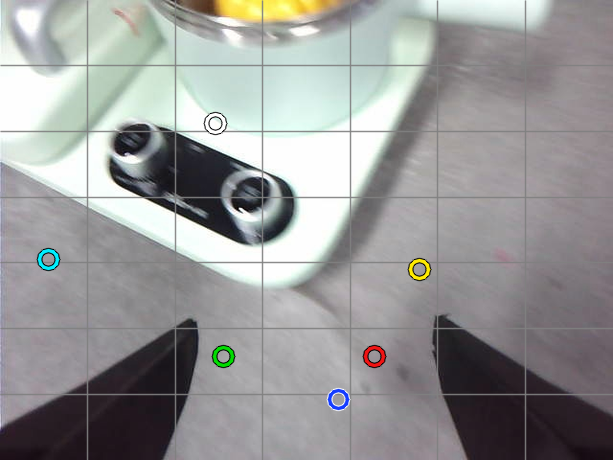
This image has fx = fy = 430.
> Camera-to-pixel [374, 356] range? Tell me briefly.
28.4 cm.
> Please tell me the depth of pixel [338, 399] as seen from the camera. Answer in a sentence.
It's 27.4 cm away.
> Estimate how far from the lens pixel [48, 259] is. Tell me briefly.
Roughly 32.3 cm from the viewpoint.
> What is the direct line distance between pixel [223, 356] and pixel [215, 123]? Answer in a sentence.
I'd say 15.9 cm.
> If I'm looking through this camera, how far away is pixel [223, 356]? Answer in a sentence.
It's about 28.9 cm away.
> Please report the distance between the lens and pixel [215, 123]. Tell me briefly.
Depth: 29.9 cm.
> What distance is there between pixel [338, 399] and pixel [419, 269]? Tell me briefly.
Just about 10.4 cm.
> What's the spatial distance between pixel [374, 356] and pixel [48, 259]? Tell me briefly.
Close to 24.8 cm.
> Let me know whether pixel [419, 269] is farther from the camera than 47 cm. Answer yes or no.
No.
